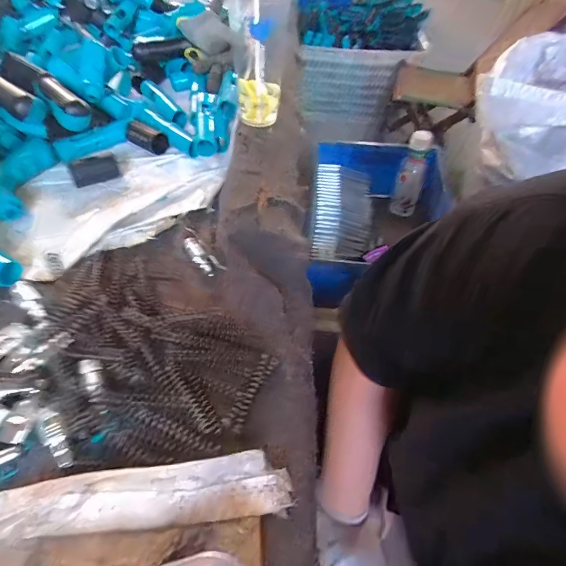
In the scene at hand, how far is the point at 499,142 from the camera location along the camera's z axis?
26.93 inches

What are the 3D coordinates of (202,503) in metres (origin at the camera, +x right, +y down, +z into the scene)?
(-0.062, 0.169, 0.288)

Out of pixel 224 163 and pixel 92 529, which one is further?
pixel 224 163

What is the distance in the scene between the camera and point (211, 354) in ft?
1.181

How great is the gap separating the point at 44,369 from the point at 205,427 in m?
0.153

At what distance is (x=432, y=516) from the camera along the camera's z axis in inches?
12.39

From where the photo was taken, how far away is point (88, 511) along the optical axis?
0.282m

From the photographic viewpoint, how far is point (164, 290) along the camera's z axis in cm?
40.3

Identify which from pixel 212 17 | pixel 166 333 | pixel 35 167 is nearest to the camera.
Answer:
pixel 166 333

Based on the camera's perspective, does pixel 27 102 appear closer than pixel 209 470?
No

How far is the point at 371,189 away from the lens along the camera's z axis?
1021 mm

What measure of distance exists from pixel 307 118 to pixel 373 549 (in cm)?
205.5

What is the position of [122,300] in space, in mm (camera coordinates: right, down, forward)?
(-159, 17, 373)

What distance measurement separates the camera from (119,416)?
0.315 m

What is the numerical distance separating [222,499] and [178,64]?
735mm

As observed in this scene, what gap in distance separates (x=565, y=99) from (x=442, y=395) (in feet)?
1.997

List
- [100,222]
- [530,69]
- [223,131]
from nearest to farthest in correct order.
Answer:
[100,222]
[223,131]
[530,69]

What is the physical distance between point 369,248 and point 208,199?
511mm

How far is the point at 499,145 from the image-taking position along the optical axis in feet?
2.260

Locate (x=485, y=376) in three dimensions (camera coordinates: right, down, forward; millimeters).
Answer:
(175, 81, 325)

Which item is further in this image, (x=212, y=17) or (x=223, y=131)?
(x=212, y=17)

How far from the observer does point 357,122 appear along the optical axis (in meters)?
2.099

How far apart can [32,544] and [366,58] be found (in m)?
2.049
